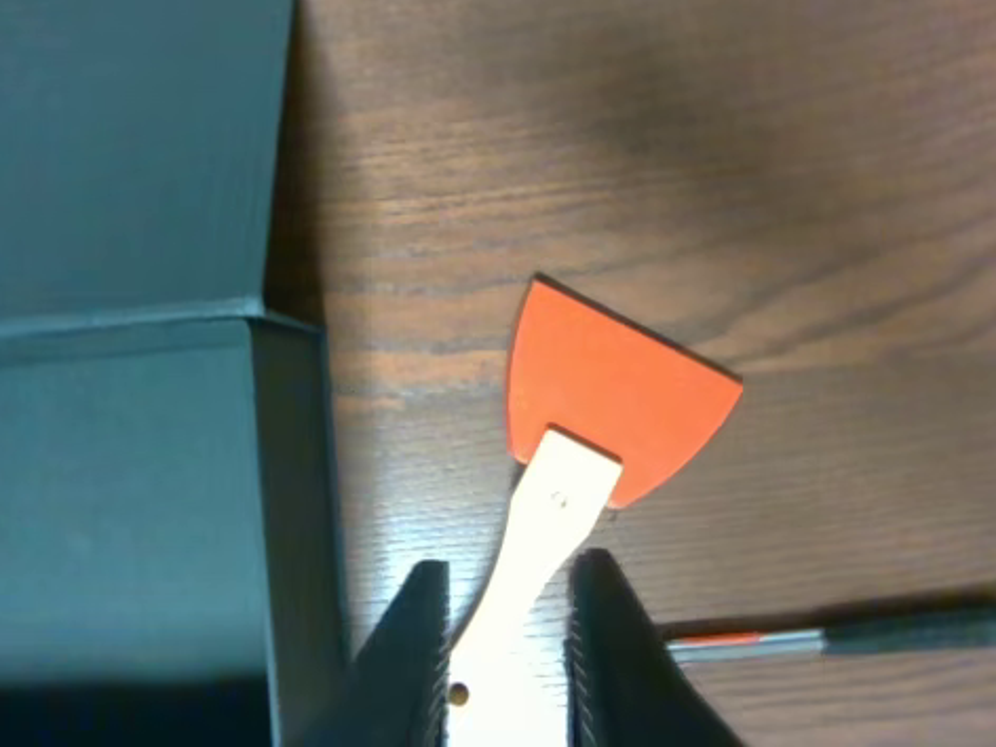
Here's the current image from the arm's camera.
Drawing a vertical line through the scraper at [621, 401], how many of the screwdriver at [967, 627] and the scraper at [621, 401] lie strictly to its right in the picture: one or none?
one

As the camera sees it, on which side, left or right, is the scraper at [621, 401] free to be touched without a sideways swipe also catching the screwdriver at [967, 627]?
left

